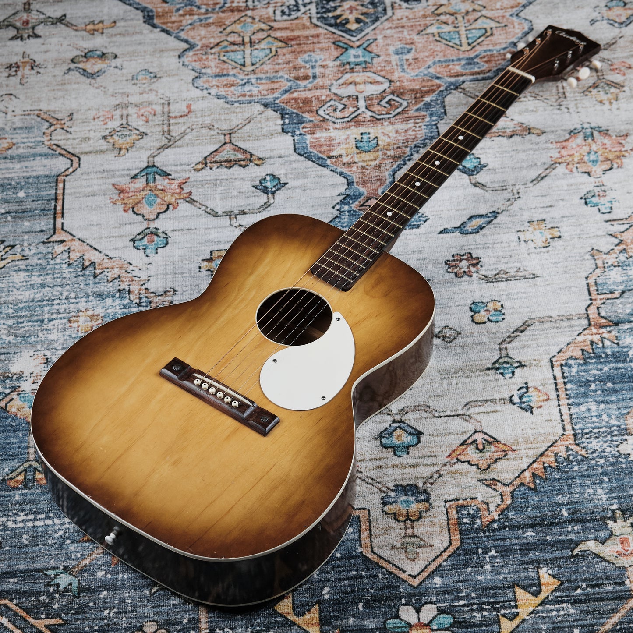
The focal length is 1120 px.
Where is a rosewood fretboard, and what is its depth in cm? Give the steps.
Pixel: (416, 184)
Edge pixels: (325, 281), (523, 72)
Size in pixels = sqrt((523 - 325)^2 + (281 - 72)^2) = 288 px
Real size ≈ 36.9 cm
Distance from the camera = focal length * real size / size in pixels = 1120 * 36.9 / 288 = 143.5 cm
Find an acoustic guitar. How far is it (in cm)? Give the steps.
Pixel: (257, 385)
Edge pixels: (107, 549), (577, 35)
Size in pixels = sqrt((577 - 107)^2 + (549 - 35)^2) = 696 px
Real size ≈ 77.8 cm
Distance from the camera = focal length * real size / size in pixels = 1120 * 77.8 / 696 = 125.2 cm
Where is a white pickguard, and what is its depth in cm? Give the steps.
Pixel: (310, 369)
Edge pixels: (270, 399), (353, 337)
Size in pixels = sqrt((353 - 270)^2 + (399 - 337)^2) = 104 px
Real size ≈ 11.8 cm
Distance from the camera = focal length * real size / size in pixels = 1120 * 11.8 / 104 = 127.1 cm
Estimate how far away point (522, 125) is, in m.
1.680
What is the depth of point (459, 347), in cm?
146.6
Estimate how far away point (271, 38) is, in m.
1.829
